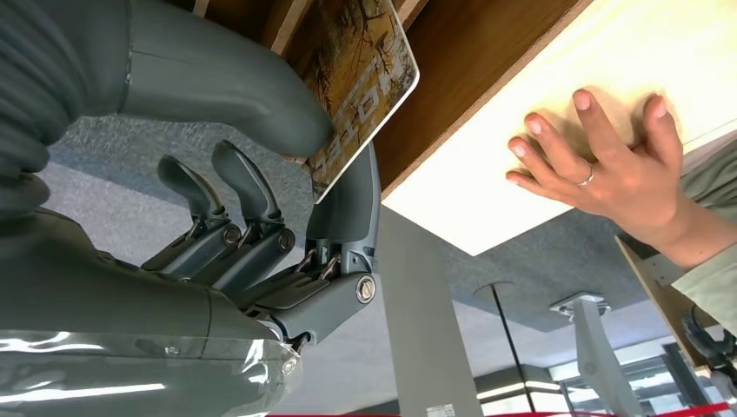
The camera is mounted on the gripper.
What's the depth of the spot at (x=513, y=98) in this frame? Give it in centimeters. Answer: 30.6 cm.
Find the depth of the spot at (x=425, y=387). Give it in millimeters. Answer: 1055 mm.
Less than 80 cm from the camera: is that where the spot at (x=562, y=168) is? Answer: Yes.
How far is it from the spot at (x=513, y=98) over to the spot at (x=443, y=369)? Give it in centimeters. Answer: 95.4 cm.
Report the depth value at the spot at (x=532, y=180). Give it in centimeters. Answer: 36.9 cm.
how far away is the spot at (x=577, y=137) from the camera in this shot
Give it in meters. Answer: 0.338 m.
